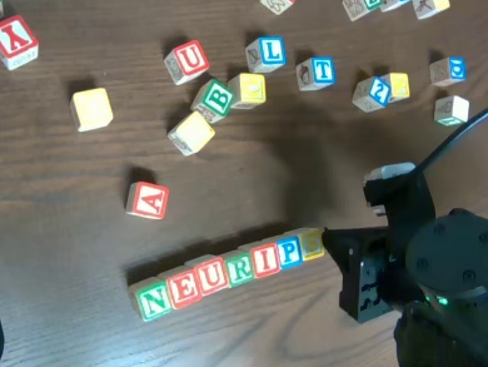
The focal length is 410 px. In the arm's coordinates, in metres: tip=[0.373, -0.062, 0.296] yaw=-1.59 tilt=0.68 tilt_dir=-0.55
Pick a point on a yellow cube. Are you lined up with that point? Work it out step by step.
Yellow cube: pixel (90, 108)
Where the gripper would land, going straight down: (67, 254)
Offset right in the picture ~ 0.011 m
Offset up in the picture ~ 0.130 m
Picture right, in the arm's axes = (cos(yaw), sin(yaw)) = (cos(-1.59), sin(-1.59)) = (-0.019, -1.000)
Picture up, in the arm's axes = (-sin(yaw), cos(yaw)) = (1.000, -0.019)
Move = offset right * picture right + offset up * picture up = 0.011 * (-0.019, -1.000) + 0.130 * (1.000, -0.019) = (0.130, -0.013) m
Goal = tip + move = (0.373, -0.062) + (0.130, -0.013) = (0.503, -0.075) m
Distance to move = sqrt(0.130**2 + (-0.013)**2) = 0.131 m
Lined up (within 0.02 m)? 0.131 >= 0.02, so no
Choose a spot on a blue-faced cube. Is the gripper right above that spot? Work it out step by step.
Blue-faced cube: pixel (315, 74)
Where the gripper would land, going straight down: (67, 254)
Offset right in the picture ~ 0.256 m
Offset up in the picture ~ 0.201 m
Picture right, in the arm's axes = (cos(yaw), sin(yaw)) = (cos(-1.59), sin(-1.59)) = (-0.019, -1.000)
Picture up, in the arm's axes = (-sin(yaw), cos(yaw)) = (1.000, -0.019)
Move = offset right * picture right + offset up * picture up = 0.256 * (-0.019, -1.000) + 0.201 * (1.000, -0.019) = (0.196, -0.260) m
Goal = tip + move = (0.373, -0.062) + (0.196, -0.260) = (0.569, -0.322) m
Distance to move = sqrt(0.196**2 + (-0.260)**2) = 0.326 m
Lined up (within 0.02 m)? 0.326 >= 0.02, so no
